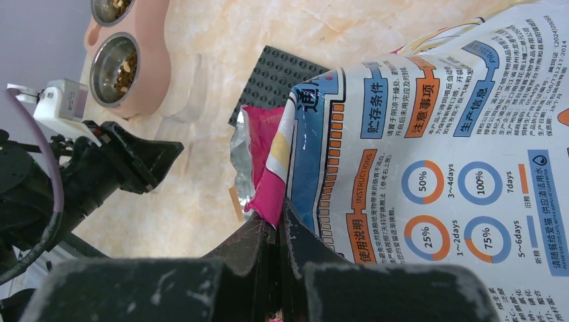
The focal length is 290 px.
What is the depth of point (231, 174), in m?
0.436
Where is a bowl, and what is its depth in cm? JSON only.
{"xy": [119, 46], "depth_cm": 52.1}
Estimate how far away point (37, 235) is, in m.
0.286
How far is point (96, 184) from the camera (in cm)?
32.7
